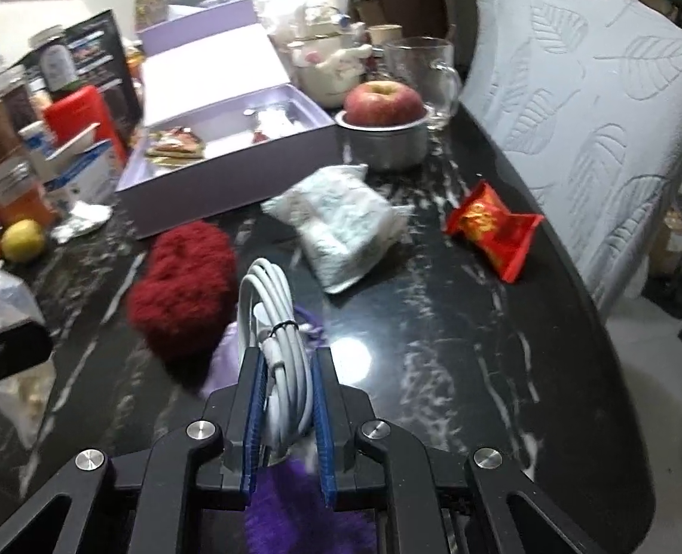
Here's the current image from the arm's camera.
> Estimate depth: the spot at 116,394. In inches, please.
7.9 in.
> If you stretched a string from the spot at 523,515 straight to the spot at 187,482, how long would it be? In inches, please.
2.7 in.
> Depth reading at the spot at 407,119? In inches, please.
12.3 in.
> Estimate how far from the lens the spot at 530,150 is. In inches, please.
17.8 in.
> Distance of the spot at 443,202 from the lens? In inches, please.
12.3 in.
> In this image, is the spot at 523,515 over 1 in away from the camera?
Yes.
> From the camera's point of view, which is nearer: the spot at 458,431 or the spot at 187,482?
The spot at 187,482.
